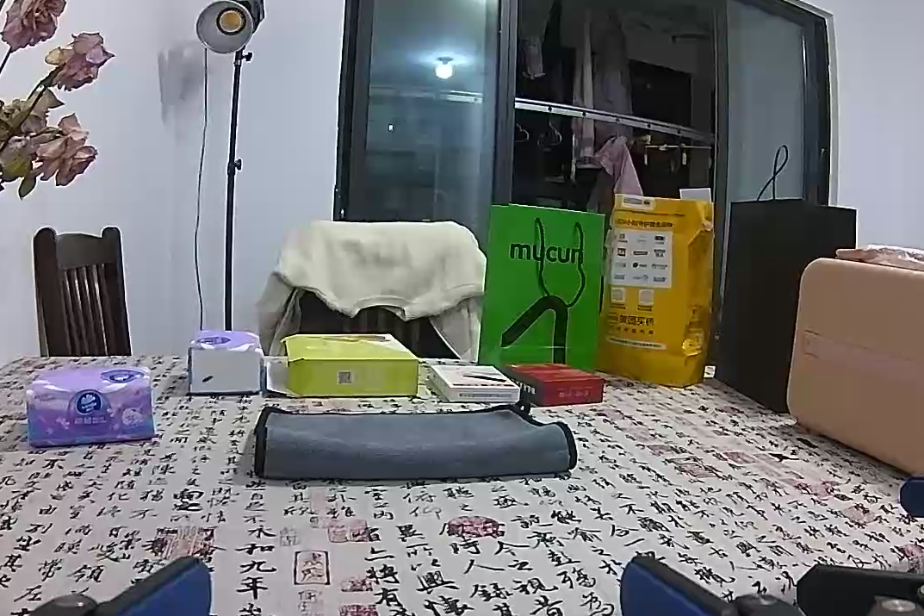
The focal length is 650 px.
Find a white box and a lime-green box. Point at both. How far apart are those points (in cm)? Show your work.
White box: at (222, 360), depth ≈ 80.2 cm
Lime-green box: at (323, 364), depth ≈ 81.9 cm
Difference across the image ≈ 13.0 cm
Depth difference = 81.9 − 80.2 = 1.7 cm
Total distance = √(difference across the image² + depth difference²) = √(13.0² + 1.7²) = 13.1 cm
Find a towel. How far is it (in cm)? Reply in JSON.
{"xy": [423, 270], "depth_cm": 179.1}
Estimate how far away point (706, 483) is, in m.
0.577
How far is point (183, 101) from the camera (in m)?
1.902
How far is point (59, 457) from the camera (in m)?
0.553
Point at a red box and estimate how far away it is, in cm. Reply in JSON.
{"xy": [548, 383], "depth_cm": 83.6}
